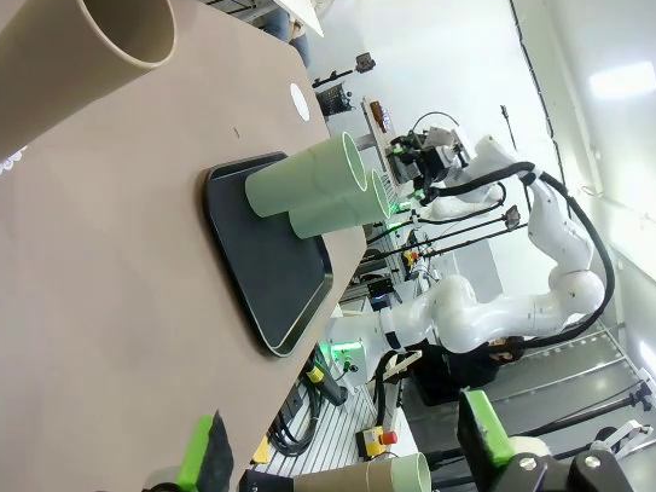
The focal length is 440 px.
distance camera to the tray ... 0.643 metres.
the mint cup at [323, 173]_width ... 0.071 metres.
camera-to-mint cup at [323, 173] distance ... 0.548 metres.
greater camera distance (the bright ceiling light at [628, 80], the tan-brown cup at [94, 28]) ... The bright ceiling light.
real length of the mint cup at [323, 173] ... 0.168 metres.
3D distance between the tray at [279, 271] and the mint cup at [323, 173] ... 0.175 metres.
